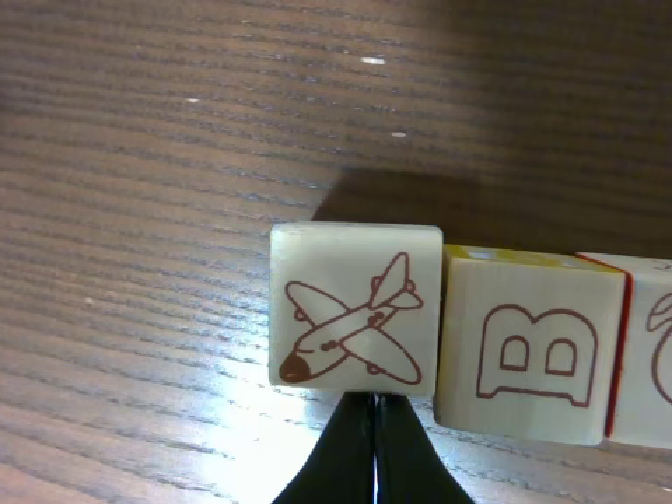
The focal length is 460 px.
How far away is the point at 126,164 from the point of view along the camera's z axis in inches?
4.56

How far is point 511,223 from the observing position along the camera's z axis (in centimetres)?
10.1

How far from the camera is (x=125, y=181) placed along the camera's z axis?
0.382 ft

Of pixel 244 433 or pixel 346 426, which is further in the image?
pixel 244 433

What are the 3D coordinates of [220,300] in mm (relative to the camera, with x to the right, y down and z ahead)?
(-28, 12, 115)

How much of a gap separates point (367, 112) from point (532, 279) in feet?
0.179

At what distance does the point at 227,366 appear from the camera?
116 mm

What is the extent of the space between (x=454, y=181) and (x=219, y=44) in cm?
6.4

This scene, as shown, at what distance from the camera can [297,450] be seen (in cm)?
11.5

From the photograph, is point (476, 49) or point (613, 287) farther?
point (476, 49)

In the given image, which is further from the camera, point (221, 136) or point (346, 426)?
point (221, 136)

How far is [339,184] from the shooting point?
107 millimetres

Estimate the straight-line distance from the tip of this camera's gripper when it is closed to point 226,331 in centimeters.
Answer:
4.2

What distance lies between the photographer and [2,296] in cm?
12.5

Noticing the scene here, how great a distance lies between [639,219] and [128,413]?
134mm

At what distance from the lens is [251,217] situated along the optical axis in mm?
112

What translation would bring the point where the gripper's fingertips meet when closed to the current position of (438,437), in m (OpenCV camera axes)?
(0.019, 0.011, 0.014)

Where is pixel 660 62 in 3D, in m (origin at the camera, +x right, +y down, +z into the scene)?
(0.070, -0.041, 0.093)

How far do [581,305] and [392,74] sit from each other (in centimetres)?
6.4

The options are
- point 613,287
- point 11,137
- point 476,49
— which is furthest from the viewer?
point 11,137

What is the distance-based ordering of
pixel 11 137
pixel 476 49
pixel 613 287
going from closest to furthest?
pixel 613 287 < pixel 476 49 < pixel 11 137

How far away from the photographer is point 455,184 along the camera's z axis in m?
0.102

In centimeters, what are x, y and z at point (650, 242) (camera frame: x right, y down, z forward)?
(7.0, -0.2, 9.6)

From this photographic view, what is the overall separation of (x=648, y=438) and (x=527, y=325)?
0.091 feet

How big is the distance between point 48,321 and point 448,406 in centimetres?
10.6

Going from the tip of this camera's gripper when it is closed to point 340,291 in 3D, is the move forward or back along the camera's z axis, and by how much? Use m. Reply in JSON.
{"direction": "back", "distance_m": 0.018}

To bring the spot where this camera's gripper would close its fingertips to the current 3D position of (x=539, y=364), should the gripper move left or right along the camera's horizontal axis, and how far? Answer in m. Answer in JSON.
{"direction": "right", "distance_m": 0.028}
